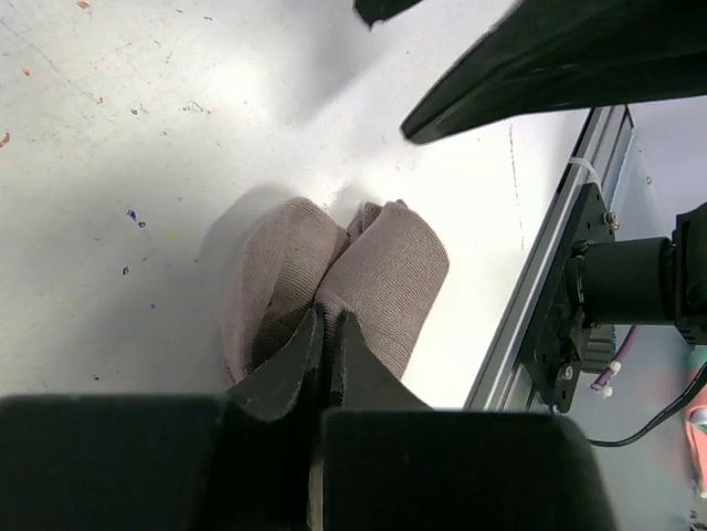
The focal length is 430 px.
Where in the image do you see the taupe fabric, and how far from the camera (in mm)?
(381, 271), 154 mm

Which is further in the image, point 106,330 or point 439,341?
point 439,341

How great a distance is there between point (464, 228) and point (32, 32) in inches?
8.24

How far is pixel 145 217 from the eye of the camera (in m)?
0.132

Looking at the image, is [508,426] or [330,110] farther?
[330,110]

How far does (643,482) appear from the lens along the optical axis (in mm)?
443

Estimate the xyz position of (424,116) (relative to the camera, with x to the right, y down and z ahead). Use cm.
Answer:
(1.9, -4.0, 11.3)

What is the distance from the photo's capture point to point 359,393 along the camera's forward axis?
79 millimetres

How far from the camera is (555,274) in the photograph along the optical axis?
31.5 centimetres

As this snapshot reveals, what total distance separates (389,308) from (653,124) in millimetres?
523

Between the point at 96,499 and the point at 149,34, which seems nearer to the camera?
the point at 96,499

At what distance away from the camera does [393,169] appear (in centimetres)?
21.4

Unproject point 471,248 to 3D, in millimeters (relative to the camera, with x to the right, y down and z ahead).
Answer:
(71, -12, 258)

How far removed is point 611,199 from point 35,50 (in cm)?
47.6

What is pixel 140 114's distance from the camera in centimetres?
13.4

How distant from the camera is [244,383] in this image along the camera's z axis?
3.34 inches

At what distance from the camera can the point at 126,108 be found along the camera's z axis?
0.131 m
